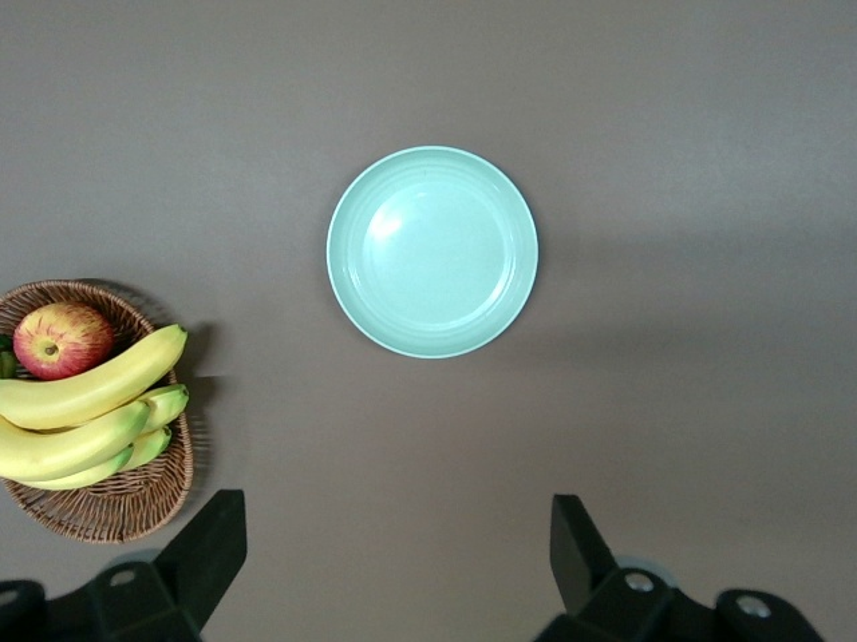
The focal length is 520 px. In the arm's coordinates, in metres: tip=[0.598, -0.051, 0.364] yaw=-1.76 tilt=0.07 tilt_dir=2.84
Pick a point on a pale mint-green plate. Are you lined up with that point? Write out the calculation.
Pale mint-green plate: at (433, 244)
Where the gripper would land: (425, 333)
Error right in the picture: about 0.009 m
Error up in the picture: about 0.087 m
Picture right, in the arm's axes = (cos(yaw), sin(yaw)) = (cos(-1.76), sin(-1.76)) = (-0.188, -0.982)
Picture up, in the arm's axes = (-sin(yaw), cos(yaw)) = (0.982, -0.188)
Move = error right * picture right + error up * picture up = 0.009 * (-0.188, -0.982) + 0.087 * (0.982, -0.188) = (0.084, -0.025) m
Target = tip + move = (0.598, -0.051) + (0.084, -0.025) = (0.682, -0.076) m
Length of the move = sqrt(0.084^2 + (-0.025)^2) = 0.088 m
Lined up (within 0.02 m)? 0.088 >= 0.02, so no
